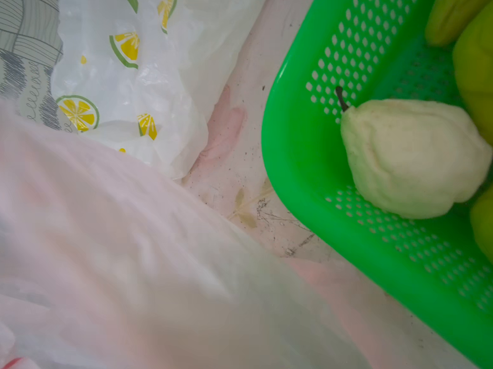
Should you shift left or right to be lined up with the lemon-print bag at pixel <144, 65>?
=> Left
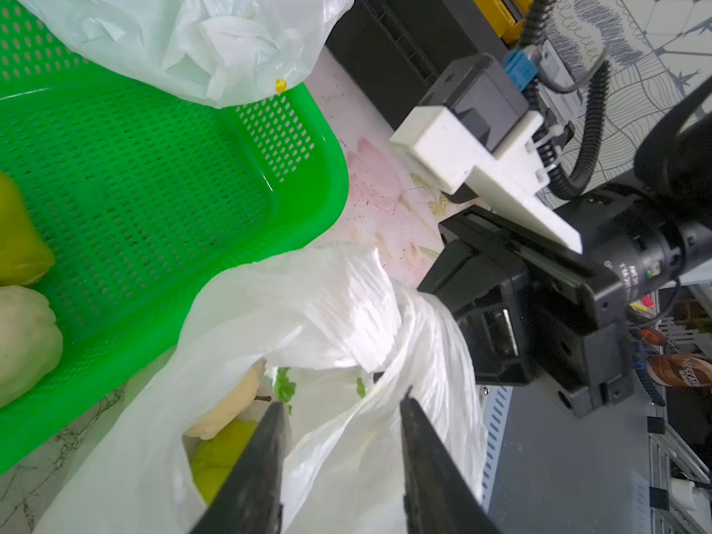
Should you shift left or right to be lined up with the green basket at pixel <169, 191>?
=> Left
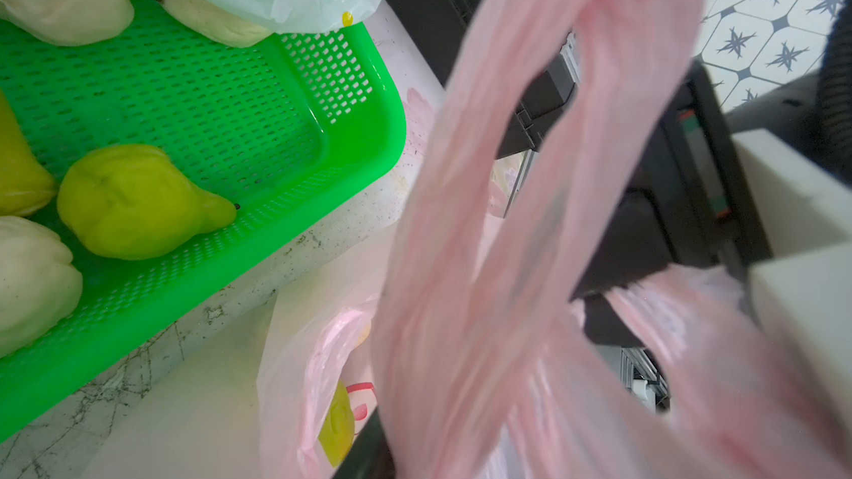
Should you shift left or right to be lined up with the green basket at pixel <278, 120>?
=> Left
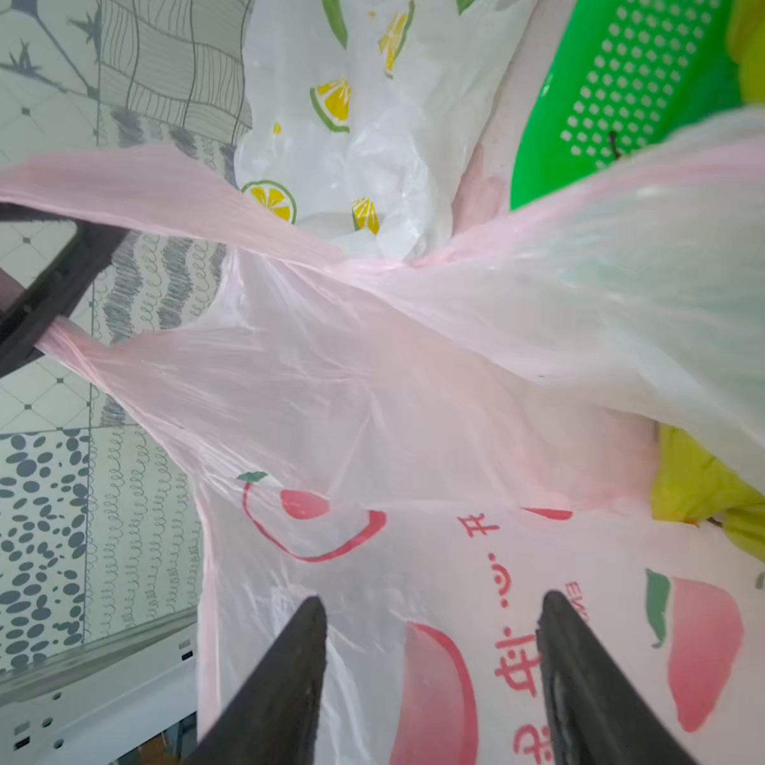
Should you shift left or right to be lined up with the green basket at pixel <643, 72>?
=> Right
